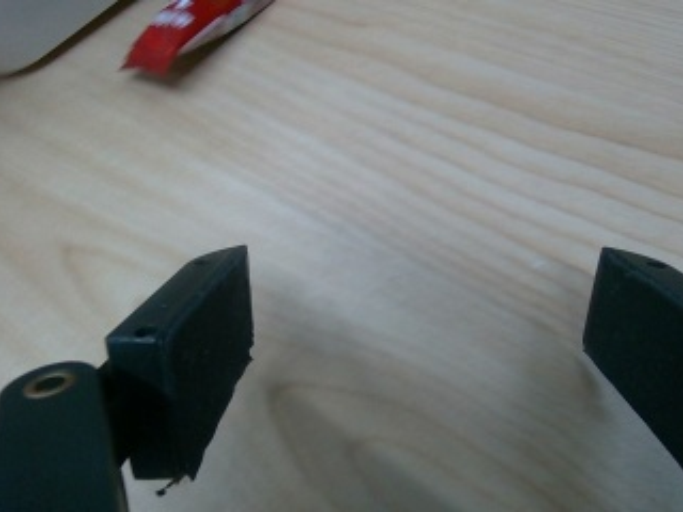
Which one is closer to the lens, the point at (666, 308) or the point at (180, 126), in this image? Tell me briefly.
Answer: Going with the point at (666, 308).
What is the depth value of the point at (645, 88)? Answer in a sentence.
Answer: The depth is 14.5 cm.
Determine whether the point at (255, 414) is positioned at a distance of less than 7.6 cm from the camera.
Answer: No
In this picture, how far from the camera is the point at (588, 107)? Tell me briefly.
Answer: Approximately 14.4 cm.
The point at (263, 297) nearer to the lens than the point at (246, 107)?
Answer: Yes
